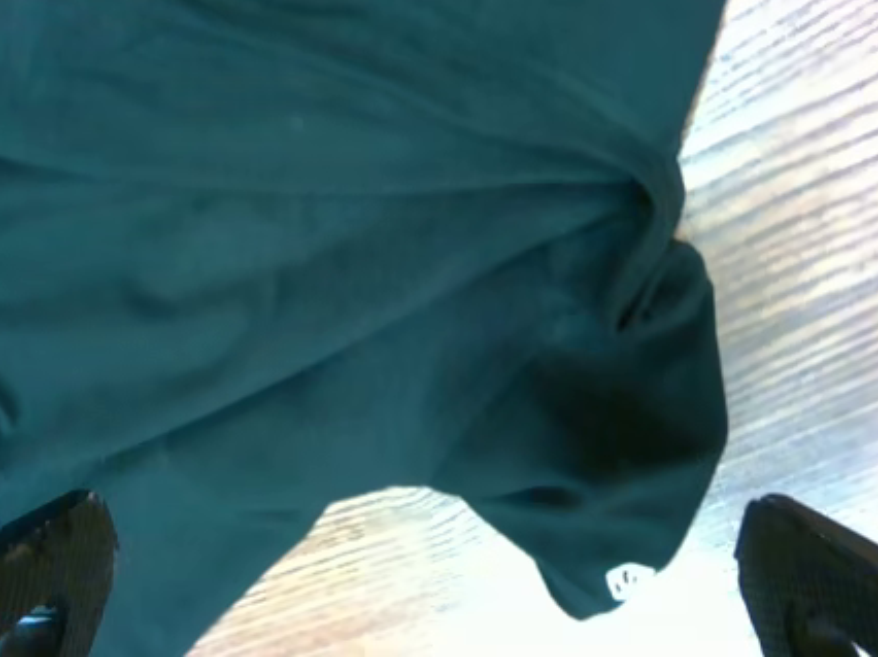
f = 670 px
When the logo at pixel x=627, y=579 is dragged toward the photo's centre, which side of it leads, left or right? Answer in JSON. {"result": "left"}
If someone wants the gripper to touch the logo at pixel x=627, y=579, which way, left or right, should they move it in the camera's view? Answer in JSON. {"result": "right"}
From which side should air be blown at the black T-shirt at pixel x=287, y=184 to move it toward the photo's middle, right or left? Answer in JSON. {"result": "left"}
